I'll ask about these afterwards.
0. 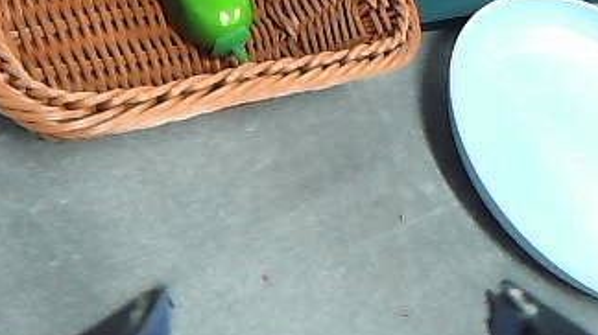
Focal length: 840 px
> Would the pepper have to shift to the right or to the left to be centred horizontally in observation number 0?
right
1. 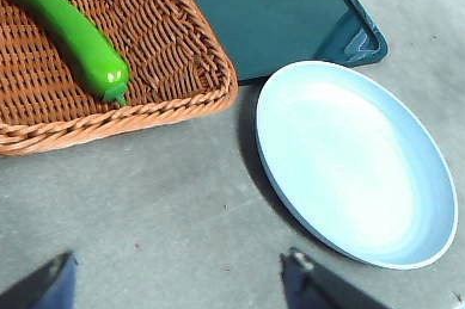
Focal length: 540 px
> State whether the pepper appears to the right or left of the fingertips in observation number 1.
left
